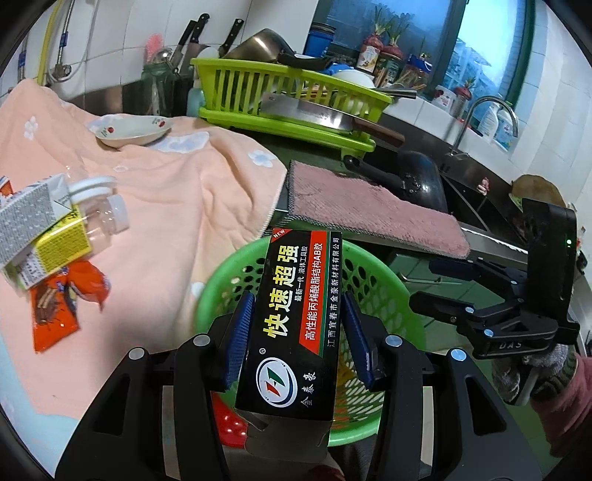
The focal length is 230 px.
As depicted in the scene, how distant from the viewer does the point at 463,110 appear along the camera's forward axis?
63.5 centimetres

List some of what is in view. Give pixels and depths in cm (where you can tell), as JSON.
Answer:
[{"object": "orange wrapper", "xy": [59, 300]}, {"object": "green basket", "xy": [377, 292], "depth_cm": 31.8}, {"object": "clear bottle", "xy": [104, 218]}, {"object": "long black glue box", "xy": [296, 318], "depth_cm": 10.3}, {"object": "peach towel", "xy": [178, 207], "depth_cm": 23.4}]

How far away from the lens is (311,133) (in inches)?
16.59

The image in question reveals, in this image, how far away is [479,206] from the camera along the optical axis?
2.594 feet

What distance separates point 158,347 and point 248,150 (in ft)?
1.012

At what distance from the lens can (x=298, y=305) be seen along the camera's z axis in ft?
0.355

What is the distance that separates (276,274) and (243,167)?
0.237 meters

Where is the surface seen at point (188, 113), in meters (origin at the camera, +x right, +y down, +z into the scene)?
(-0.278, -0.321, 0.469)

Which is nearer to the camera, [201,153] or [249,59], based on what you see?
[201,153]

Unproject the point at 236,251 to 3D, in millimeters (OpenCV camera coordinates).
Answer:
(-74, 15, 271)

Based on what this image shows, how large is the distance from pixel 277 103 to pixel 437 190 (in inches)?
16.71

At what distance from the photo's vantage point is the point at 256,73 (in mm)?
345

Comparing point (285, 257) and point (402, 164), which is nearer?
point (285, 257)

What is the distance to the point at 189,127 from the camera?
421 millimetres

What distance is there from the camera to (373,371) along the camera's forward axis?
0.066 metres

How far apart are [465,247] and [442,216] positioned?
3.33 inches

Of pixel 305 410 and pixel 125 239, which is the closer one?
pixel 305 410

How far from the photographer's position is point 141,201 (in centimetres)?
23.3
